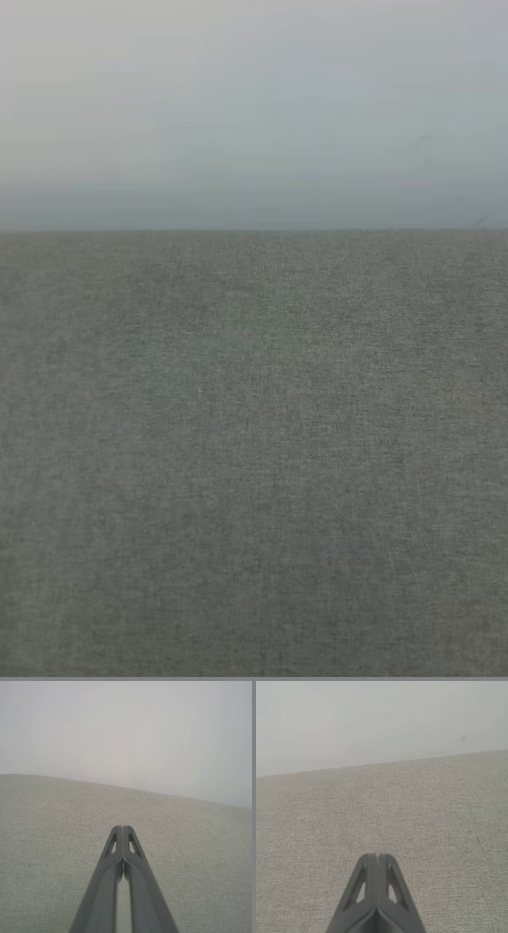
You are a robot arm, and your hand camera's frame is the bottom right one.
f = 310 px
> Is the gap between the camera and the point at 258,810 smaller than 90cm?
Yes.
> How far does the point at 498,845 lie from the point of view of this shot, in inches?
About 10.4in.
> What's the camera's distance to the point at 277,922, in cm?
About 22.2cm.
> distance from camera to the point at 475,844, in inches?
About 10.5in.
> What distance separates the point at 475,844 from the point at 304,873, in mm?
About 150mm.
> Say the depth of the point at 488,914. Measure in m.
About 0.209m.
